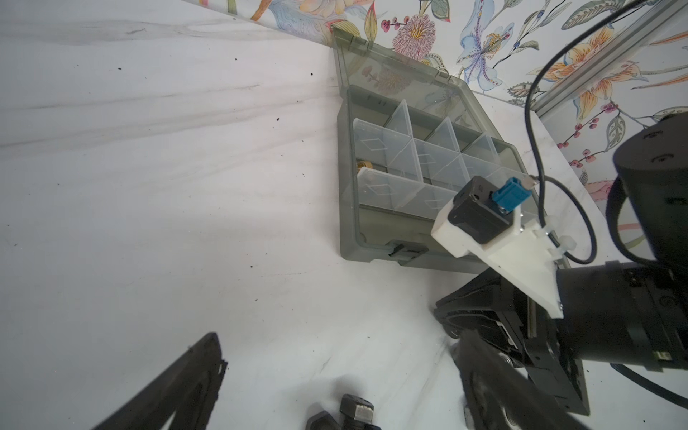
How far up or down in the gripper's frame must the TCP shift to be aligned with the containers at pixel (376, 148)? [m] Up 0.022 m
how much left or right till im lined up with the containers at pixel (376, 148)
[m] Right 0.040 m
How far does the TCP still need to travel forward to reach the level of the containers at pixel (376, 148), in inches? 8.3 in
